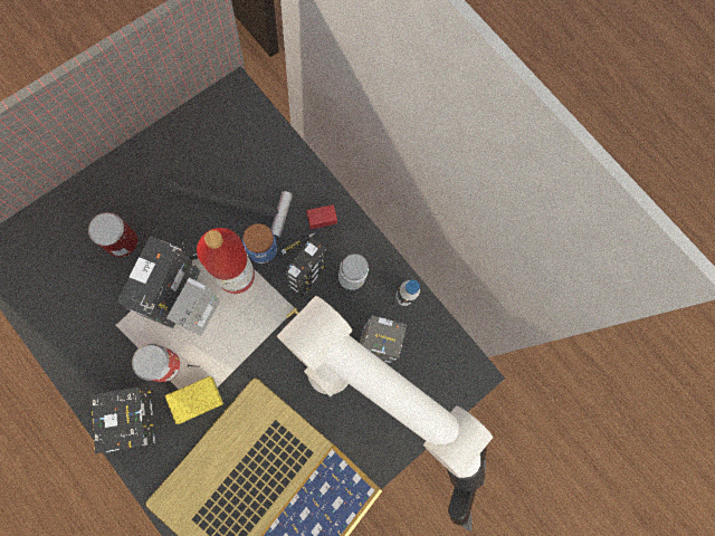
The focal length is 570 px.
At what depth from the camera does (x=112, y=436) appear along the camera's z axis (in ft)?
3.756

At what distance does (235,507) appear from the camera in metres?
1.197

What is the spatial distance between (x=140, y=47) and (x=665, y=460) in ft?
7.165

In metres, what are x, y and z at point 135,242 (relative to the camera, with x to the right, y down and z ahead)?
(-0.512, -0.058, 1.306)

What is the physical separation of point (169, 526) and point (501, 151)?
3.292 feet

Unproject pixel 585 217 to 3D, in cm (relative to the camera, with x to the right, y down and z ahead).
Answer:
(37.5, -8.4, 93.0)

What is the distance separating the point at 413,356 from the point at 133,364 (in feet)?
1.994

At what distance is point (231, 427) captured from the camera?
1.234 m

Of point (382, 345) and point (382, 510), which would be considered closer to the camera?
point (382, 345)

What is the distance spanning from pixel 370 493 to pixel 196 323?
0.492 metres

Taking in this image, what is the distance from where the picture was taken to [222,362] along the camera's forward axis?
1.275 meters

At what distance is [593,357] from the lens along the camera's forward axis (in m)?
2.171

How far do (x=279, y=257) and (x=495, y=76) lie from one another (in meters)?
0.665

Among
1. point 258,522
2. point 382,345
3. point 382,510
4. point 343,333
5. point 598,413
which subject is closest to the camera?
point 343,333

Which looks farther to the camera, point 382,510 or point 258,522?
point 382,510

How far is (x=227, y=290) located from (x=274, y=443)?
0.354 metres

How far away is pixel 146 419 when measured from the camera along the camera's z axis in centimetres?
119.1

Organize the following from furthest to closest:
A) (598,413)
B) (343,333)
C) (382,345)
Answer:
(598,413) > (382,345) > (343,333)

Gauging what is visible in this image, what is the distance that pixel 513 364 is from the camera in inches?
84.32

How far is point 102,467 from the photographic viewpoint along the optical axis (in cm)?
195.1

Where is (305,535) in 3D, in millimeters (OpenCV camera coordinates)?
(-101, 519, 1098)

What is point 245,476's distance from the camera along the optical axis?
3.977 ft

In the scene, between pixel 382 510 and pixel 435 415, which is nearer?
pixel 435 415
